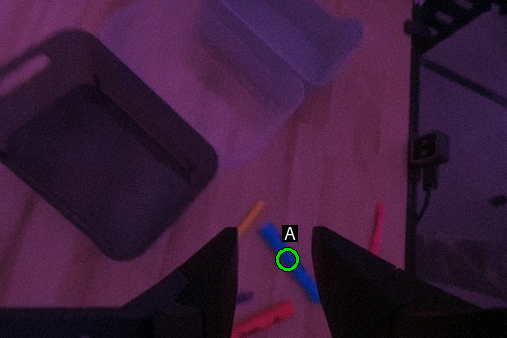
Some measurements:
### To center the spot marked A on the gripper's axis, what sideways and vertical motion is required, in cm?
right 3.7 and down 16.2

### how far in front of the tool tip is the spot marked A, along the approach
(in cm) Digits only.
24.7

